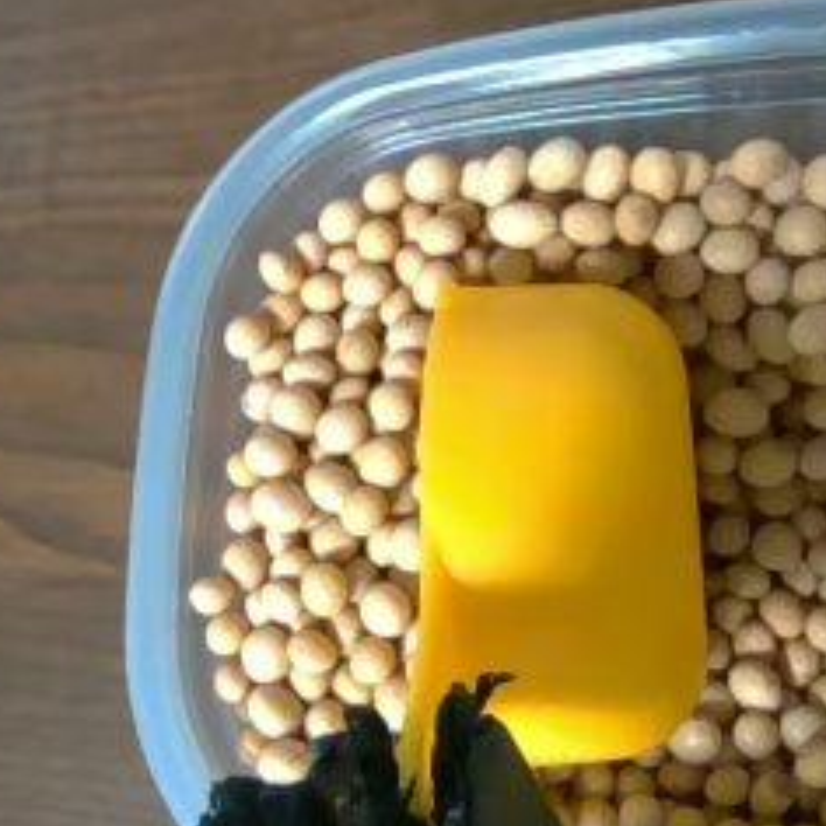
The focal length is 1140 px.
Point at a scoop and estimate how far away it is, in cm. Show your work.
Pixel: (561, 586)
Opposite edges: (553, 285), (553, 761)
Span in the image = 761 − 285 = 476 px
Actual span ≈ 5.7 cm
Depth = focal length × actual span / span in the image = 1140 × 5.7 / 476 = 13.7 cm
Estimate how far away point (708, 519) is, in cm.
15.6
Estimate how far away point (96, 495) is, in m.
0.248
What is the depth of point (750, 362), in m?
0.150
